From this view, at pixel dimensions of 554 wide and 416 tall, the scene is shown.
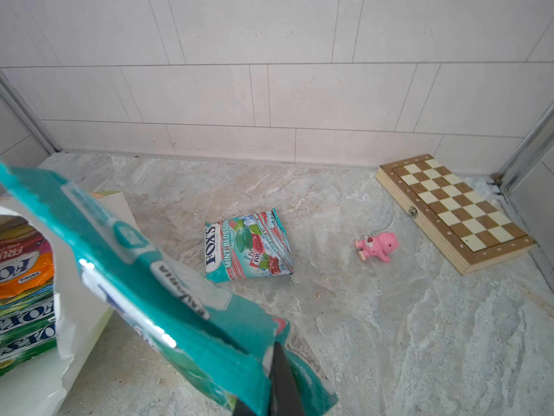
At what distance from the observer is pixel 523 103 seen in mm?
446

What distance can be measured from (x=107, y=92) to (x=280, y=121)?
1.353 feet

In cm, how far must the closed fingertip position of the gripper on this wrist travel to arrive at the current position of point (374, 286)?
31.7

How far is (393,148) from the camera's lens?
0.537 metres

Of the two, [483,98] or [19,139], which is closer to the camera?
[483,98]

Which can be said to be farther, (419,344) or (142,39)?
(142,39)

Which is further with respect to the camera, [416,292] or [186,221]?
[186,221]

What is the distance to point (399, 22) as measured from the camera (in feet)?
1.304

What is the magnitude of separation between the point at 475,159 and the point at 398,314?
394 mm

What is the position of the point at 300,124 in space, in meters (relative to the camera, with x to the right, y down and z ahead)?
(0.049, -0.171, 0.532)

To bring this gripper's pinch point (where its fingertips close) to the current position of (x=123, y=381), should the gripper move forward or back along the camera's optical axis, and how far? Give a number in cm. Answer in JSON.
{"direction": "forward", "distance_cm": 19.2}

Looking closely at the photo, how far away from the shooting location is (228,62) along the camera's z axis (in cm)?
47.2

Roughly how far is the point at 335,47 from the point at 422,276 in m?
0.389

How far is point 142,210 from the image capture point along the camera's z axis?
19.19 inches

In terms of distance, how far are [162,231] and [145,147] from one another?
12.08 inches

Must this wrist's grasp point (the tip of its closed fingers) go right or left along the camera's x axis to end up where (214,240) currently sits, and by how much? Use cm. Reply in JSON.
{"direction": "left", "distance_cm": 10.2}

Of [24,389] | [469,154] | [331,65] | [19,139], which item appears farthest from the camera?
[19,139]

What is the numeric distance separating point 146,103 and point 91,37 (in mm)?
136

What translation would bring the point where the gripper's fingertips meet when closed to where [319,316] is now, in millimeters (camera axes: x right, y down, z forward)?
(66, 91, 242)

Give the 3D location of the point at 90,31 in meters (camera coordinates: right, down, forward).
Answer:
(-0.370, -0.328, 0.469)

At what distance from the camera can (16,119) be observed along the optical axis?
0.602 metres

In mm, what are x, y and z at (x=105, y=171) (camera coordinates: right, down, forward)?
(-441, -88, 583)

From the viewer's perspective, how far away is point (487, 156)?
51.6 centimetres

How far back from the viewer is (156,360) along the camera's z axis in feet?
0.982

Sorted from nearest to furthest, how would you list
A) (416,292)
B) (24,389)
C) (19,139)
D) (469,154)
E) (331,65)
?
(24,389)
(416,292)
(331,65)
(469,154)
(19,139)

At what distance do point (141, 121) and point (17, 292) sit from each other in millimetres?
445

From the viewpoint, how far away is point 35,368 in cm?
25.7
